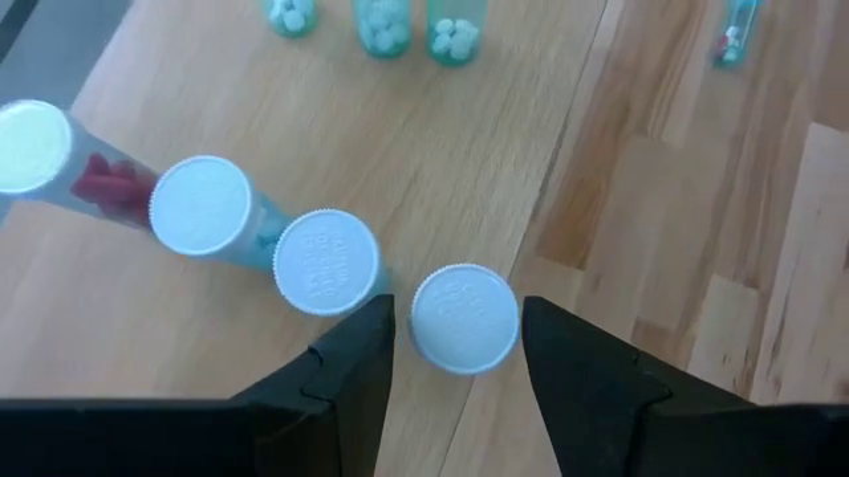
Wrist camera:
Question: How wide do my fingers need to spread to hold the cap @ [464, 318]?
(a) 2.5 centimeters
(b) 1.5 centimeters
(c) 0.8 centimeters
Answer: a

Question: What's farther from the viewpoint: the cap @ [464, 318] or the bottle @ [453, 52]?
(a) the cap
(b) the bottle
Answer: b

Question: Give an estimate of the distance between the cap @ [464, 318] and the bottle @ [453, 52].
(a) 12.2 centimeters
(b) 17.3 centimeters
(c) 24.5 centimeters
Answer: a

